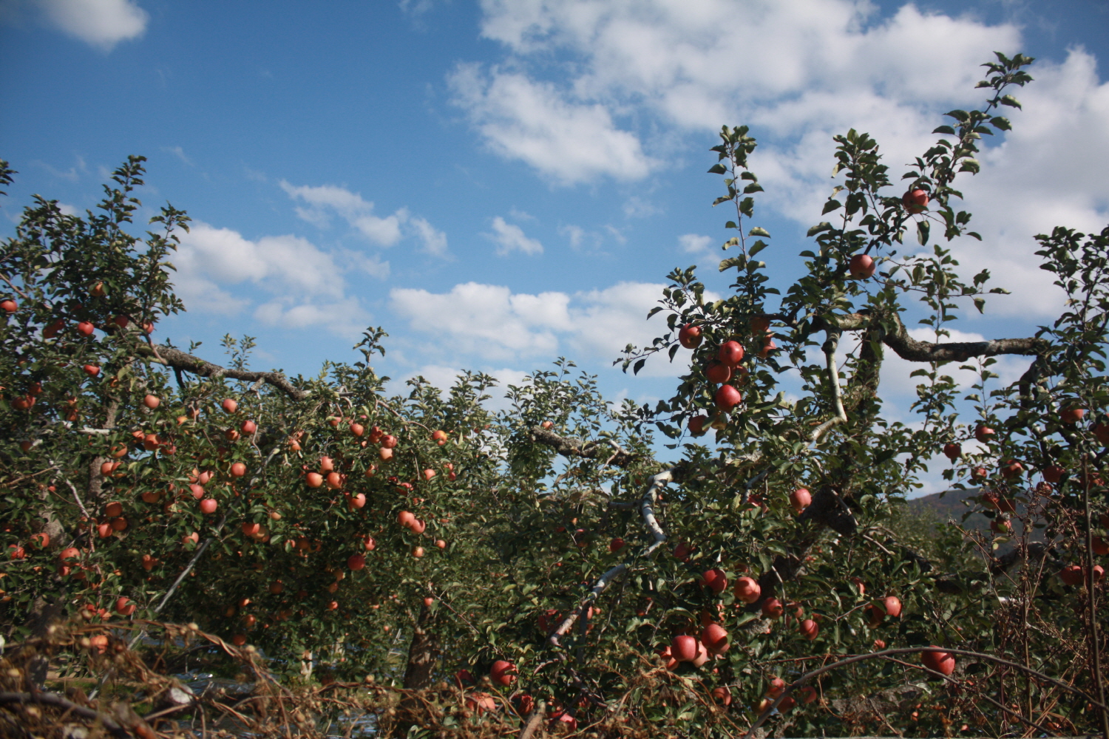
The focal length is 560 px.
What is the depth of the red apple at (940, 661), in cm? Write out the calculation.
Edge pixels: (921, 655), (955, 666)
True size ≈ 17.3 cm
Size in pixels = √((955 - 921)² + (666 - 655)²) = 36 px
Distance from the camera = focal length · true size / size in pixels = 560 · 17.3 / 36 = 269.1 cm
